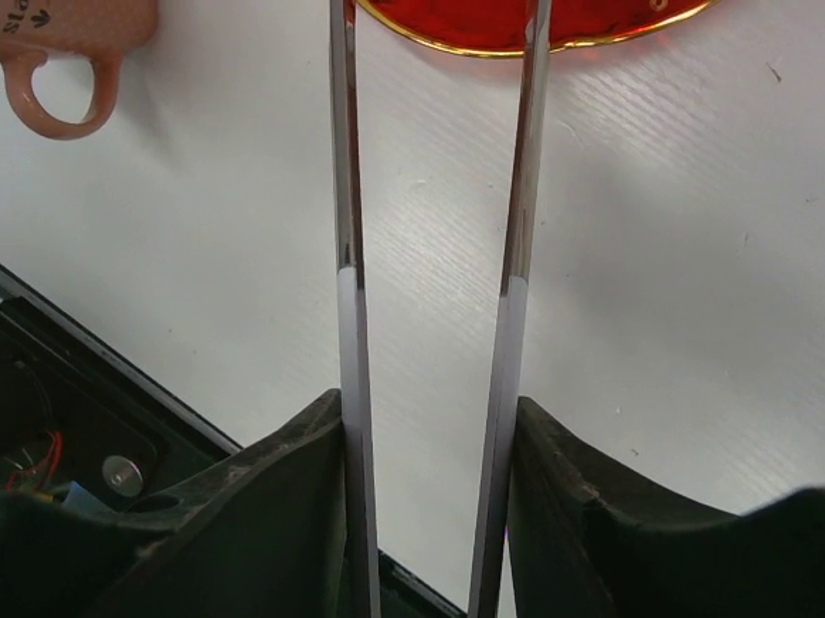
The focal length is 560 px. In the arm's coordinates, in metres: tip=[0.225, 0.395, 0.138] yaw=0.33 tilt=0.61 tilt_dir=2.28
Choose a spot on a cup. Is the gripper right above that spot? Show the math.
Cup: pixel (30, 31)
Going straight down, the gripper lands at: (497, 300)
Error right in the image ≈ -0.166 m
Error up in the image ≈ 0.108 m
Image right, in the arm's axes = (cos(yaw), sin(yaw)) = (cos(0.33), sin(0.33)) = (0.946, 0.324)
Image up, in the arm's axes = (-sin(yaw), cos(yaw)) = (-0.324, 0.946)
Move = error right × image right + error up × image up = -0.166 × (0.946, 0.324) + 0.108 × (-0.324, 0.946) = (-0.192, 0.048) m
Target = tip + move = (0.225, 0.395) + (-0.192, 0.048) = (0.033, 0.443) m
Distance to move = √((-0.192)² + 0.048²) = 0.198 m
Lined up (within 0.02 m)? 0.198 ≥ 0.02, so no
